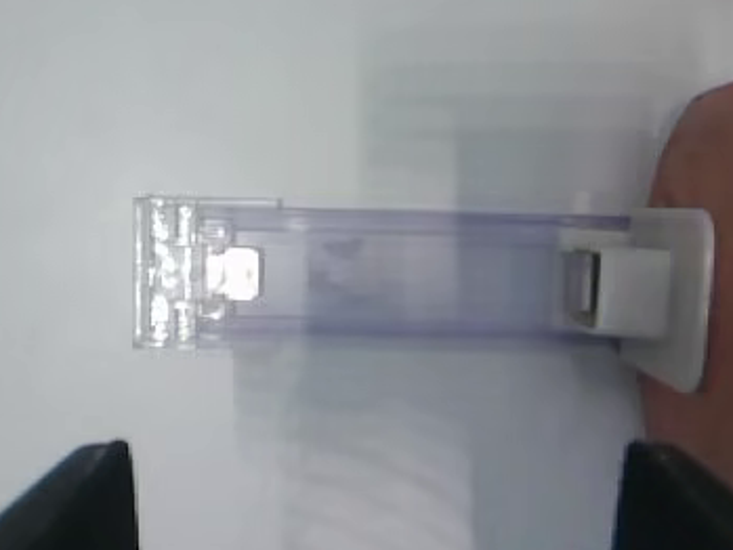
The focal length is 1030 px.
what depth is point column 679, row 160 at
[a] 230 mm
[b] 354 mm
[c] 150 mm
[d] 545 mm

a

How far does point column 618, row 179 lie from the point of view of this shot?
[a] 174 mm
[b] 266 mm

b

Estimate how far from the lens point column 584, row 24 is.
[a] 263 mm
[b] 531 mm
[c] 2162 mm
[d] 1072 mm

a

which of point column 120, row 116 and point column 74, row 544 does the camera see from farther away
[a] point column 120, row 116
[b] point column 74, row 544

a

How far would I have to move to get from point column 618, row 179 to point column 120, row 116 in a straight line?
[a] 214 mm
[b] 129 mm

b

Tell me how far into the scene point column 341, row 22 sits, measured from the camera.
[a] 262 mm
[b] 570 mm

a

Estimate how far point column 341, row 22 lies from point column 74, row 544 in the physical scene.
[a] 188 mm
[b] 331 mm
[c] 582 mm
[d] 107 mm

a

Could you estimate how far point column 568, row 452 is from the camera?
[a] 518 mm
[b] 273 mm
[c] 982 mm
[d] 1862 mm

b

